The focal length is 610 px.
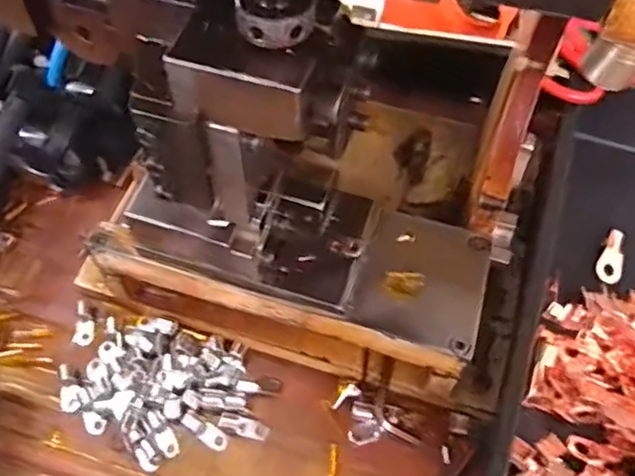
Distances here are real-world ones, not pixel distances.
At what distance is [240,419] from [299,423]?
0.039 metres

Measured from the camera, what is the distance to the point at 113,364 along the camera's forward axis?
16.05 inches

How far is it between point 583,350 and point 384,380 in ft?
0.440

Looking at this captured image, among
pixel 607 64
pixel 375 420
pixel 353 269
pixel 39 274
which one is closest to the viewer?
pixel 607 64

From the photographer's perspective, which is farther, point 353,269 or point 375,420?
point 375,420

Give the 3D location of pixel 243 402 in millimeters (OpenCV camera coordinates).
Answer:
(-49, 109, 397)

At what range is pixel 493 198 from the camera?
37.5 centimetres

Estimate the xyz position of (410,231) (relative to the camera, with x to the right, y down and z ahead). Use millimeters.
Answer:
(57, -4, 379)

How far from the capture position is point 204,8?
23.9 centimetres

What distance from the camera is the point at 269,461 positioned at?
1.257 ft

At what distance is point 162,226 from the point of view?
1.112 feet

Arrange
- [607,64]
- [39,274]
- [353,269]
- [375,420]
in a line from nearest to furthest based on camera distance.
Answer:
[607,64] < [353,269] < [375,420] < [39,274]

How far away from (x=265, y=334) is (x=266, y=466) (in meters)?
0.086

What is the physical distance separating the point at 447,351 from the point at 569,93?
24.6cm

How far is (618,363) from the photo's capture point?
1.311 ft

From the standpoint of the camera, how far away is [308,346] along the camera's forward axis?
1.349 feet

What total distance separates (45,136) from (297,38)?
0.302 m

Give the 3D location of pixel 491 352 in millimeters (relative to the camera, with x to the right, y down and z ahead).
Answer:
(116, 76, 411)

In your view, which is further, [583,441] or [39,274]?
[39,274]

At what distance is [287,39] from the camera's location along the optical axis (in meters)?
0.222

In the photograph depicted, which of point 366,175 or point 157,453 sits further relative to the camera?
point 366,175

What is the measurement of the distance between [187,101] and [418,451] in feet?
0.877

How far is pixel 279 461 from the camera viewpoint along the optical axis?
1.257 feet
